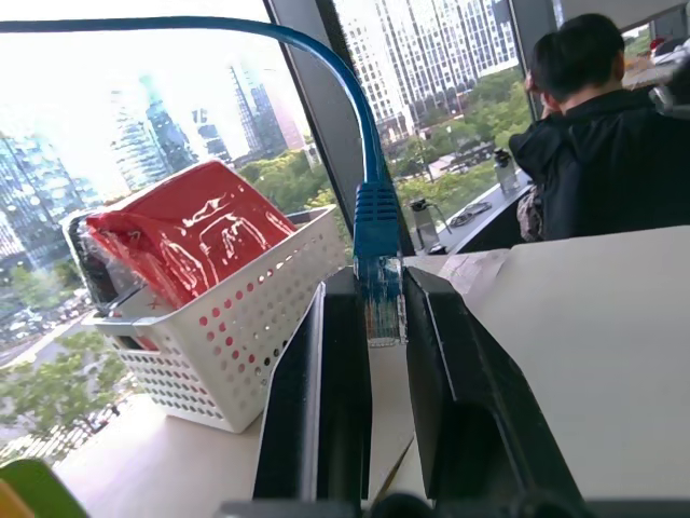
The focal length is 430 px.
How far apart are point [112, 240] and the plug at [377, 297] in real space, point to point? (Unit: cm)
41.0
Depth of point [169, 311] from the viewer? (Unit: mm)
419
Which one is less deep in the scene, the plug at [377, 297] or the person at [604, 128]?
plug
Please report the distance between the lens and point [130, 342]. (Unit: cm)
40.3
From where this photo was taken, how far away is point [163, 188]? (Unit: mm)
497
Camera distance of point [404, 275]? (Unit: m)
0.097
